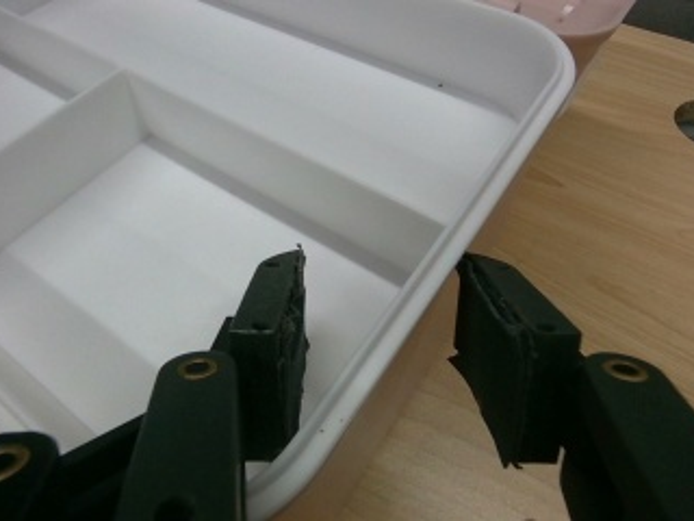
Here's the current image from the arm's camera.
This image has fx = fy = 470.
[request] The point at (33, 129) — depth? Report lengths in mm.
[reply] 111 millimetres
[request] depth from camera for the point at (83, 365)
Report lengths in mm.
[reply] 98 millimetres
[request] What distance separates the point at (122, 259) from the point at (83, 365)? Report lengths in mm.
[reply] 28 millimetres
[request] How far off is the point at (560, 27) from whoever took this picture? Report lengths in mm.
[reply] 200 millimetres
[request] the camera and the point at (571, 150) more than 100 millimetres apart?
[reply] Yes
[request] whats closer to the camera the point at (612, 90) or the point at (122, 259)
[reply] The point at (122, 259)
[request] How far does the point at (280, 172) lie from the point of view of this shot? Report lengths in mm.
[reply] 126 millimetres
